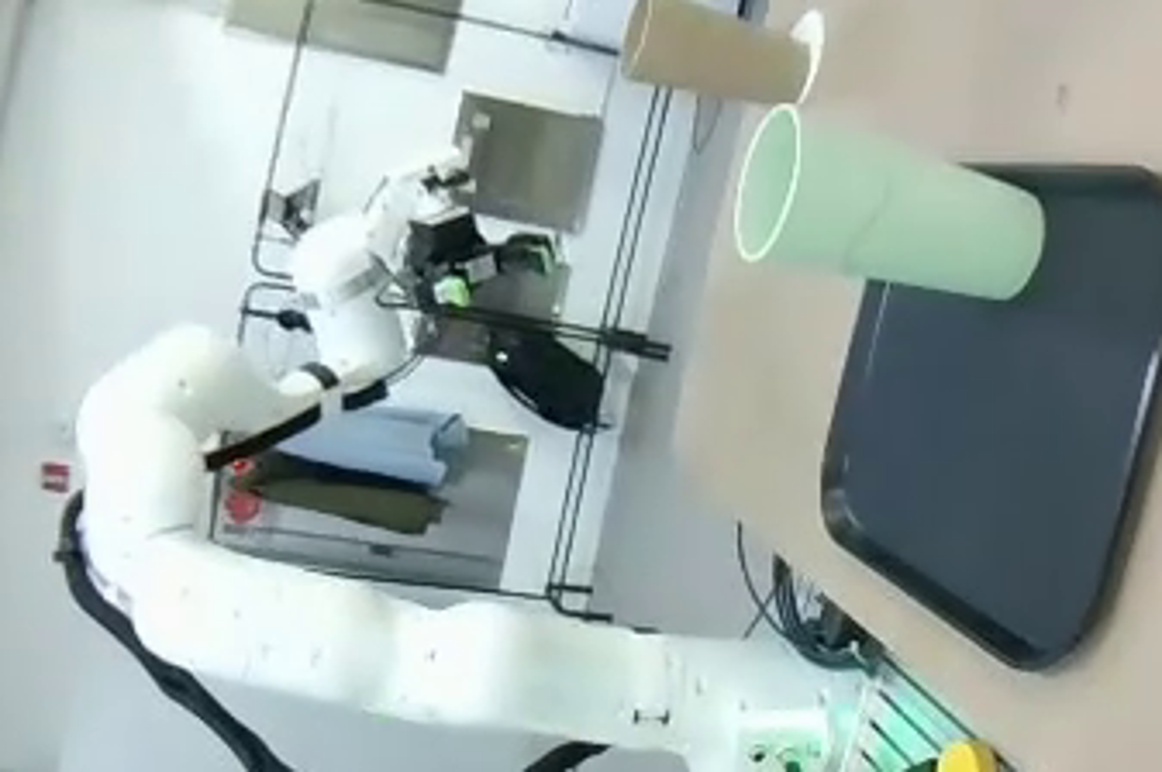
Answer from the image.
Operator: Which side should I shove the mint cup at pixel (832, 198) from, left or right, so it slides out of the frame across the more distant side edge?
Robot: right
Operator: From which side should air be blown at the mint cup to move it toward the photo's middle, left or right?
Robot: right
